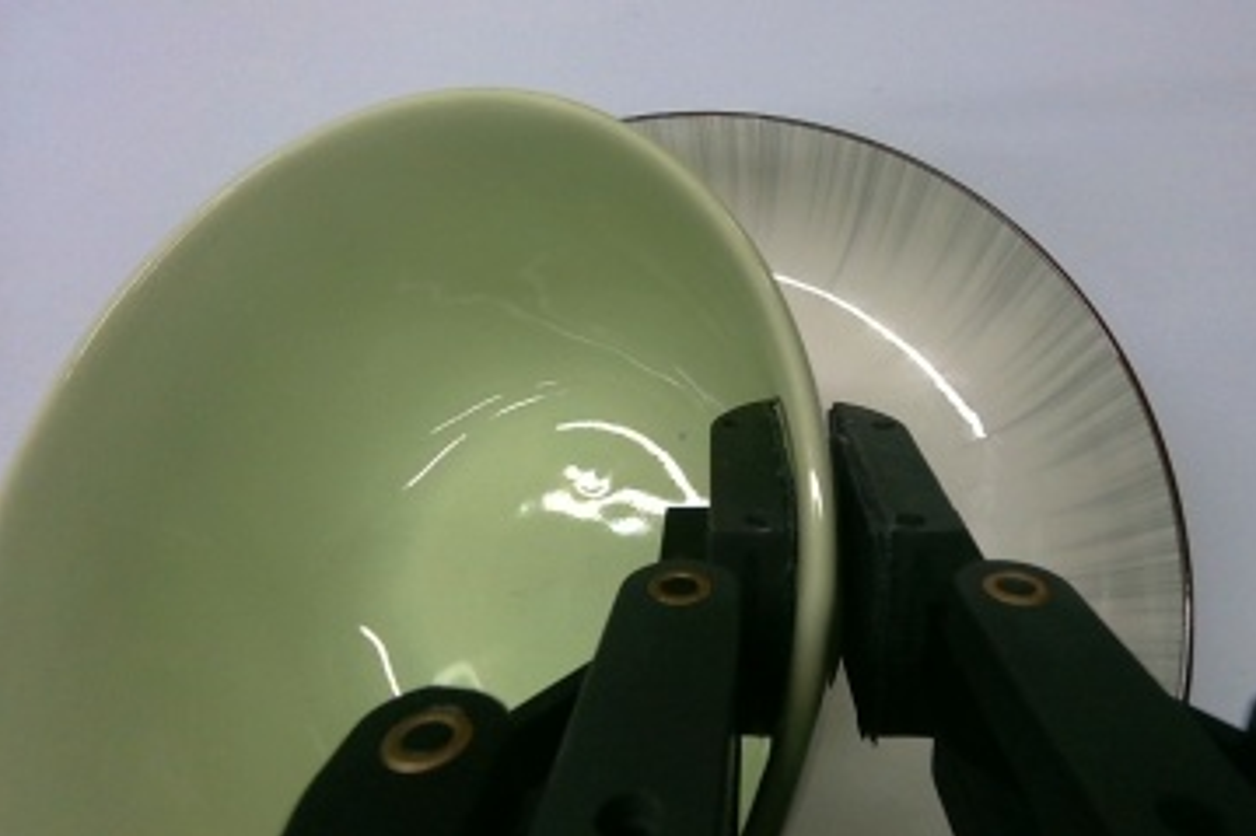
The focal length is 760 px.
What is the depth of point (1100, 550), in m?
0.12
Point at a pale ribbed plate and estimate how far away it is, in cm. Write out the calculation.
Position in the image: (956, 337)
Endpoints: (716, 116), (1189, 568)
Size in pixels = sqrt((1189 - 716)^2 + (568 - 116)^2) = 654 px
Actual size ≈ 11.9 cm
Depth = focal length * actual size / size in pixels = 760 * 11.9 / 654 = 13.8 cm
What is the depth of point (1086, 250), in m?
0.17
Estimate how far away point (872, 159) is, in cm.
14.8
